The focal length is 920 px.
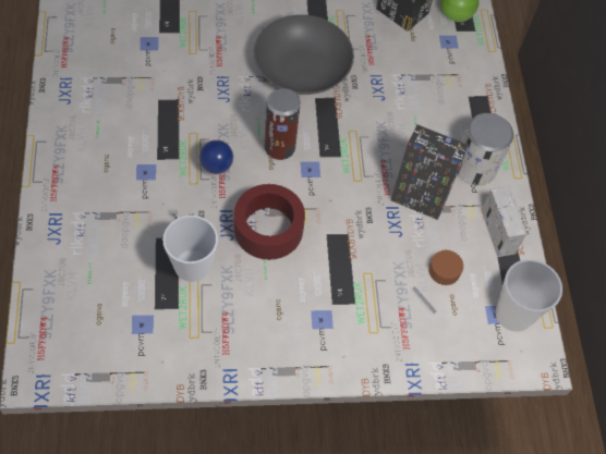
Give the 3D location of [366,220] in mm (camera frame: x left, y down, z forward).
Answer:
(-103, -11, 1500)

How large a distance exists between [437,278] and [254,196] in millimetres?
313

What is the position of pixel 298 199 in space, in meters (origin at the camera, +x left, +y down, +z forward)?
(0.008, -0.043, 1.455)

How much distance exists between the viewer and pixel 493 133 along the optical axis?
4.810 ft

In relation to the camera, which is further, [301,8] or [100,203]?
[301,8]

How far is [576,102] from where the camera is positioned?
2268 millimetres

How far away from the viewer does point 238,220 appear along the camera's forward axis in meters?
1.429

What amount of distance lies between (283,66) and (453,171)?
41.5cm

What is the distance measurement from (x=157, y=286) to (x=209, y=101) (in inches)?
14.23

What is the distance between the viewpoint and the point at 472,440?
2127 mm

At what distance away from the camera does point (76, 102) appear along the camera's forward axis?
1.575 meters

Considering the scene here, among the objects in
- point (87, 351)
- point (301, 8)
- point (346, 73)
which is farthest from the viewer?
point (301, 8)

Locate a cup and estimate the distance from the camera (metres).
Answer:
(191, 246), 1.440 metres

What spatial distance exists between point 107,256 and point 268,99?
1.153 ft

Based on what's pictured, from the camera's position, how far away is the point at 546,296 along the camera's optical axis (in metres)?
1.388

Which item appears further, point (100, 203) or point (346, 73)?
point (346, 73)

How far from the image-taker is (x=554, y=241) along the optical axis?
2.400m

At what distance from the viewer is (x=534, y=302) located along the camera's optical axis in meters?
1.423

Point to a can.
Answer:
(485, 148)
